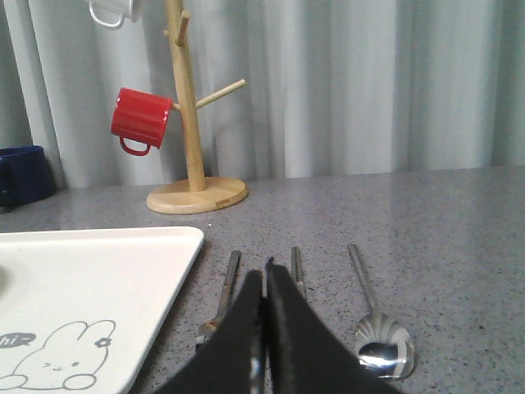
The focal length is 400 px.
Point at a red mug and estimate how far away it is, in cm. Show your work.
Location: (141, 112)
Edges: (112, 116), (165, 130)
Size in pixels = sqrt((165 - 112)**2 + (130 - 116)**2) = 55 px
Actual size ~ 6.8 cm
Distance = focal length * actual size / size in pixels = 400 * 6.8 / 55 = 49.5 cm
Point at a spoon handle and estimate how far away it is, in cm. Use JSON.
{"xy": [356, 258], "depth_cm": 38.5}
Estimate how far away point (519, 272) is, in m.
0.347
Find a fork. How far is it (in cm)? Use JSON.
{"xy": [228, 289], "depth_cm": 34.4}
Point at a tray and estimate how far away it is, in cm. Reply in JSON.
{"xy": [88, 295], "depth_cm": 35.6}
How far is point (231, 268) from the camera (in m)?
0.385
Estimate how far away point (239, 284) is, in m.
0.358
